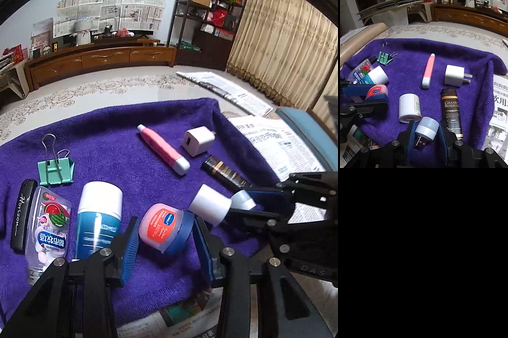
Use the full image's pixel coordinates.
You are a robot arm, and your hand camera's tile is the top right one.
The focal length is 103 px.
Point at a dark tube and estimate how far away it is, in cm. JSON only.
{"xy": [451, 110], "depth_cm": 13.2}
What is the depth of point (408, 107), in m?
0.121
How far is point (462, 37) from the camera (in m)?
0.277
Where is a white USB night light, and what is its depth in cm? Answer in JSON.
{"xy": [427, 128], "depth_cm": 10.5}
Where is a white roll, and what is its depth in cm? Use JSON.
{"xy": [409, 108], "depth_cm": 12.0}
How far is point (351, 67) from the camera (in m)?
0.214
